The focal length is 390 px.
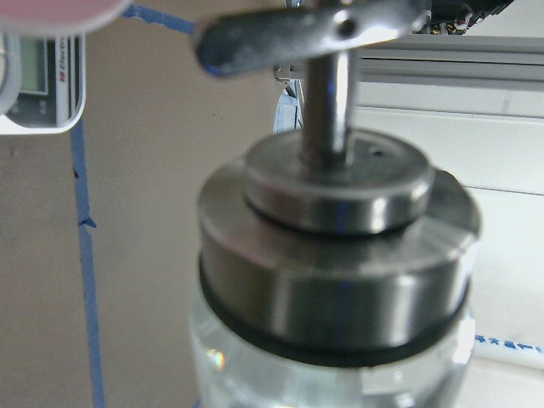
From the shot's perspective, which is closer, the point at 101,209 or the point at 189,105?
the point at 101,209

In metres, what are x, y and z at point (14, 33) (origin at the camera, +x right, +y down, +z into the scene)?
(-0.042, -0.027, 0.063)

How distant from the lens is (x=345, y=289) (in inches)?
8.53

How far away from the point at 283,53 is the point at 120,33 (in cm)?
13.6

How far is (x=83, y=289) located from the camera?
0.807 feet

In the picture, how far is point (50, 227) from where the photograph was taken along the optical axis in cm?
21.4

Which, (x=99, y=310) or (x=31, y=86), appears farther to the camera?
(x=99, y=310)

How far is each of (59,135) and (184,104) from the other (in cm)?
13.9

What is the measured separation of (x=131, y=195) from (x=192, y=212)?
10.0 cm

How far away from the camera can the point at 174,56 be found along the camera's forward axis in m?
0.312

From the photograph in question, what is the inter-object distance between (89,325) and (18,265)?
0.077 meters

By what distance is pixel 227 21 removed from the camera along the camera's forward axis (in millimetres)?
158

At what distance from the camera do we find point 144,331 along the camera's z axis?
32.1 cm

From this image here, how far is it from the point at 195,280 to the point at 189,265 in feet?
0.078

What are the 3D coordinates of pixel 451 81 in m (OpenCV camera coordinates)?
(0.226, -0.154, 0.497)

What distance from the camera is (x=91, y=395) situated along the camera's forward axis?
0.266 m

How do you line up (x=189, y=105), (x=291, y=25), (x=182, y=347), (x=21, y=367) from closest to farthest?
(x=291, y=25) → (x=21, y=367) → (x=189, y=105) → (x=182, y=347)

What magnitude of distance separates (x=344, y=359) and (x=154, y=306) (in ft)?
0.576

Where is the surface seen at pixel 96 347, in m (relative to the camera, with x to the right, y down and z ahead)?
(-0.119, 0.098, 0.266)

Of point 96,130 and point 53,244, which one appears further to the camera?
point 96,130

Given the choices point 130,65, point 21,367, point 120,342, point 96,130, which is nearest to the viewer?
point 21,367

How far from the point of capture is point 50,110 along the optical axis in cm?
18.0

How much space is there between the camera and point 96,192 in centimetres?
24.5
